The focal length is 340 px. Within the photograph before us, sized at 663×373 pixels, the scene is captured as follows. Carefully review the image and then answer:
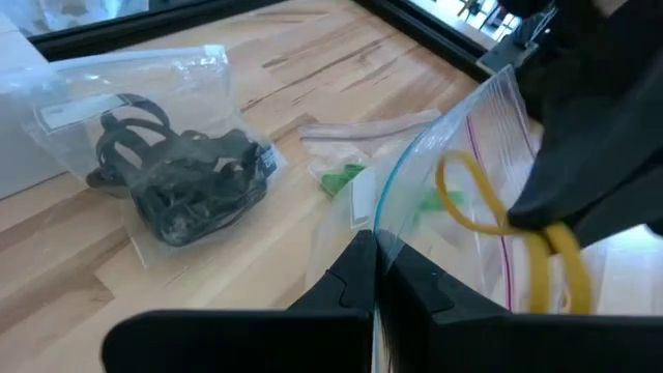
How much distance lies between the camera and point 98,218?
245mm

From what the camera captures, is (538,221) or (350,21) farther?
(350,21)

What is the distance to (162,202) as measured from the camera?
0.214 meters

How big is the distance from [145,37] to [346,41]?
26.0 centimetres

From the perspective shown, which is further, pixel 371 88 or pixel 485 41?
pixel 485 41

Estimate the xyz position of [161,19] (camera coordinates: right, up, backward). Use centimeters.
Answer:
(-19.8, 19.5, -37.9)

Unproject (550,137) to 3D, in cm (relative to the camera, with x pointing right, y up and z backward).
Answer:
(6.9, 1.7, -10.6)

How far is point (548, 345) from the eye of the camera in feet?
0.112

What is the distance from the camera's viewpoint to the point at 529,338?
3.4 centimetres

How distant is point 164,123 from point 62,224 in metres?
0.100

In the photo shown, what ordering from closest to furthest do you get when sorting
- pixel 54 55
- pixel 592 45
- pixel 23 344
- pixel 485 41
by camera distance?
1. pixel 592 45
2. pixel 23 344
3. pixel 54 55
4. pixel 485 41

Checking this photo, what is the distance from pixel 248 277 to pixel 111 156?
4.86 inches

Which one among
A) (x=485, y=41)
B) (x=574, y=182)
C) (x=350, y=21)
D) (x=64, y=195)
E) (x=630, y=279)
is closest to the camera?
(x=574, y=182)

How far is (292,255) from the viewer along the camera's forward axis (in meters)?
0.268

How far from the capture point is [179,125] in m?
0.253

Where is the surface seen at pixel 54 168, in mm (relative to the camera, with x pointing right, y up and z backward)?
(-208, 16, -246)

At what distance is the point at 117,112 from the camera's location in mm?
234

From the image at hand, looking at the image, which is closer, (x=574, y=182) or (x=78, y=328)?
(x=574, y=182)

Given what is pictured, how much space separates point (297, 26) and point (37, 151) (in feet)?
1.171

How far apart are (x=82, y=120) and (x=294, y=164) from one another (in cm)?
16.7

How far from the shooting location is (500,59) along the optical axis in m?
0.520

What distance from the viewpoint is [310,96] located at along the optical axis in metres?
0.391

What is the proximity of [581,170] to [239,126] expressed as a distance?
0.790 ft
